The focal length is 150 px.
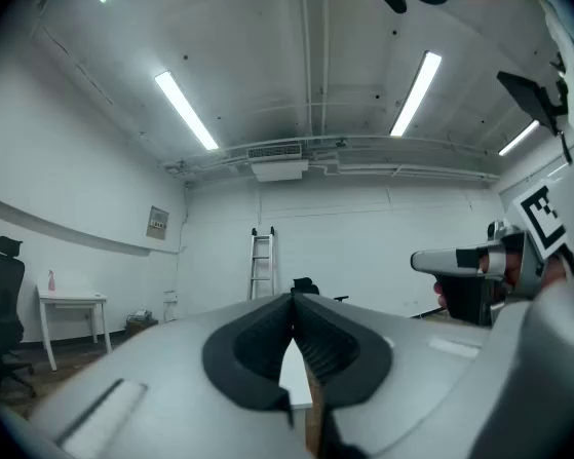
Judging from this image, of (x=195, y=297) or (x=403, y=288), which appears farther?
(x=195, y=297)

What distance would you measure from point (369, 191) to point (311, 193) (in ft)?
3.51

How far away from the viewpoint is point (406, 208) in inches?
94.22

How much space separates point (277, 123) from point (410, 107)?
175.0 centimetres

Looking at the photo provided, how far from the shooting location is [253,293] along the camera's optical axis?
236.9 cm

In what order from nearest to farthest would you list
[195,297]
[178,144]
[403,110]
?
[403,110], [178,144], [195,297]

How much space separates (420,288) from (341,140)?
8.737 feet

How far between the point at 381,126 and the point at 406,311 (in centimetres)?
315.9

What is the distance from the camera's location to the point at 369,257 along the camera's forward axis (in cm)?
228.7

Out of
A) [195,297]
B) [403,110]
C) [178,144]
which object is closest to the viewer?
[403,110]

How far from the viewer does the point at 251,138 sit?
2260mm

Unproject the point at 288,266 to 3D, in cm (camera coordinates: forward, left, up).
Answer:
(241.3, -1.5, -59.0)

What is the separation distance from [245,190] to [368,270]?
8.391ft

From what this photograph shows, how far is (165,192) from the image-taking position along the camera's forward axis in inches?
91.03

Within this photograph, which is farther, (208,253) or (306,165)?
(208,253)

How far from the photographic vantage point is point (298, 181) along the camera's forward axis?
2762 mm

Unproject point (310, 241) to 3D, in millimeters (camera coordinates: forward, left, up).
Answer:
(2469, -381, -202)

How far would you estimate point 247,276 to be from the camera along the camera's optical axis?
241.6cm

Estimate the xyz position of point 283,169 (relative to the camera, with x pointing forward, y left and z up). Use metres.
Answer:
(2.322, 0.050, 0.941)

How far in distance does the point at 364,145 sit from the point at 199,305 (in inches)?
154.62

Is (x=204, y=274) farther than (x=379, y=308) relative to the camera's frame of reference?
Yes

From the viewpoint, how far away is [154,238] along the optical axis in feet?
6.83

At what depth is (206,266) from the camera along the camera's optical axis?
8.275 feet
